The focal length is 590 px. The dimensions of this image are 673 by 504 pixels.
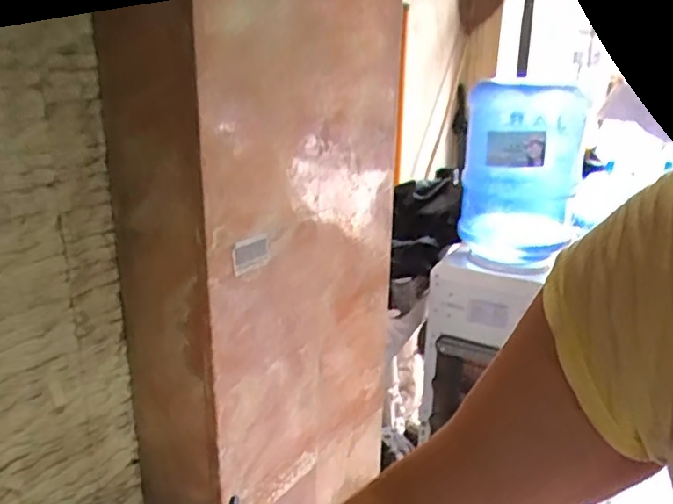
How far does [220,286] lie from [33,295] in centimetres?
20.6

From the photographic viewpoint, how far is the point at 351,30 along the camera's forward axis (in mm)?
785

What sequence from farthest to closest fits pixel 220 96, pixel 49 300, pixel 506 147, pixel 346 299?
pixel 506 147 → pixel 346 299 → pixel 49 300 → pixel 220 96

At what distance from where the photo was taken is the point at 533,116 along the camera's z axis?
1.42 meters

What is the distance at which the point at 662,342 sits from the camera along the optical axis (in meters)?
0.24

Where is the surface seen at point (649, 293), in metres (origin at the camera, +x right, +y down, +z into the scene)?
(0.127, 0.017, 0.240)

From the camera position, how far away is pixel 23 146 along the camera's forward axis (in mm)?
617

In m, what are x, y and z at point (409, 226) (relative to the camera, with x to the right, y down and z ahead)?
(0.202, -0.072, 1.639)

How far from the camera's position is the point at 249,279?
0.70 m

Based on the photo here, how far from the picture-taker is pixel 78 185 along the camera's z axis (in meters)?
0.68

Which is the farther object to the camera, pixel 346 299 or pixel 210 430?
pixel 346 299

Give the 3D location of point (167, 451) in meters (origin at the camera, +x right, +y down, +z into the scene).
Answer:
(-0.214, 0.253, 0.751)

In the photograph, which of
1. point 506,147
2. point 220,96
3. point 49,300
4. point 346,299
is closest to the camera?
point 220,96

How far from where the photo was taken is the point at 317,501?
943 millimetres

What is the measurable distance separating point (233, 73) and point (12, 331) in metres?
0.36

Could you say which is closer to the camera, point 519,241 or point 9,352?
point 9,352

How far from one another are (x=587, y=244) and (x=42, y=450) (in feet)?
2.19

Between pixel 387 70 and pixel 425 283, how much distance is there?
641 mm

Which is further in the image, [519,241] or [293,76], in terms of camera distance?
[519,241]

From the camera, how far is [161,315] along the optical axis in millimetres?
717

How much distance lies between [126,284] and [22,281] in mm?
120

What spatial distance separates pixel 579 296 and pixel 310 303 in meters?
0.56

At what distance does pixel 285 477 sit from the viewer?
84.8 cm
